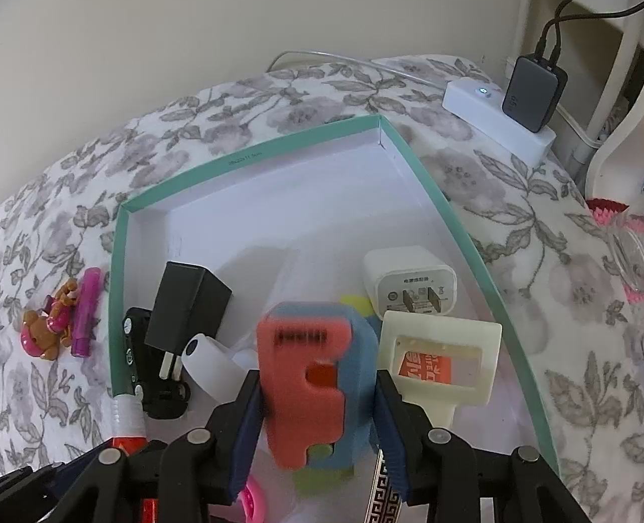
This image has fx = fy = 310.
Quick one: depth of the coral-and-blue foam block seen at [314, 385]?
9.5 cm or so.
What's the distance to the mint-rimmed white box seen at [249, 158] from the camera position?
The mint-rimmed white box seen at [249, 158] sits about 23.1 cm away.
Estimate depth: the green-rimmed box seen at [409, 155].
20.8 cm from the camera.
